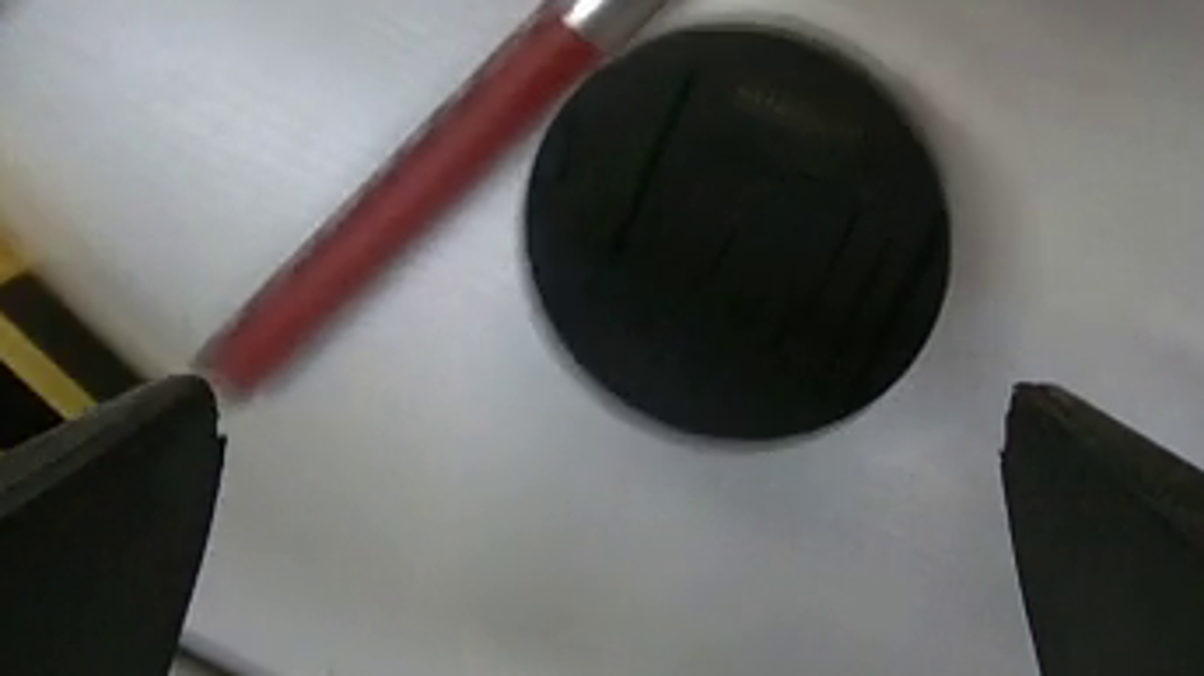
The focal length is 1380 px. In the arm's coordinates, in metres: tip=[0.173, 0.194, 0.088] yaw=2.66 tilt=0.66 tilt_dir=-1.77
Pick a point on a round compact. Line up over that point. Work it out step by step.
Round compact: pixel (736, 222)
Going straight down, the gripper lands at: (694, 280)
Offset right in the picture ~ 0.006 m
Offset up in the picture ~ 0.009 m
Picture right, in the arm's axes = (cos(yaw), sin(yaw)) = (cos(2.66), sin(2.66)) = (-0.886, 0.463)
Picture up, in the arm's axes = (-sin(yaw), cos(yaw)) = (-0.463, -0.886)
Move = offset right * picture right + offset up * picture up = 0.006 * (-0.886, 0.463) + 0.009 * (-0.463, -0.886) = (-0.009, -0.005) m
Goal = tip + move = (0.173, 0.194) + (-0.009, -0.005) = (0.164, 0.189) m
Length of the move = sqrt((-0.009)**2 + (-0.005)**2) = 0.010 m
Lined up before the move (within 0.02 m)? 0.010 < 0.02, so yes
